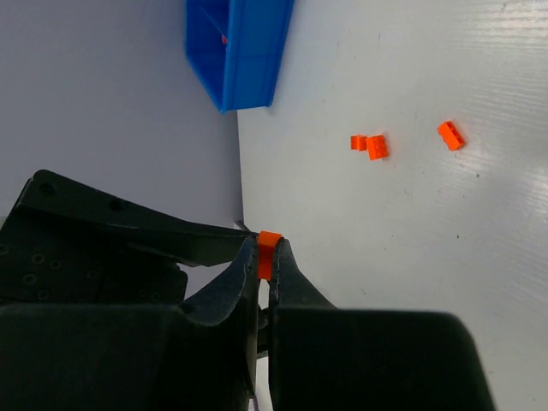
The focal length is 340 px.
The camera's distance to the orange brick located at (270,254) comes out to 4.7 inches.
The range from the camera to the surface at (179,284) is 8.3 inches.
The camera sees the surface at (475,97) at a depth of 10.2 inches.
The surface at (391,270) appears at a camera distance of 15.1 inches.
Along the camera's viewing axis, the surface at (438,65) is 11.0 inches out.
In this photo, of the surface at (354,134) and the surface at (199,23), the one closer to the camera is the surface at (354,134).
Seen from the camera, the surface at (47,94) lies at a depth of 21.6 inches.
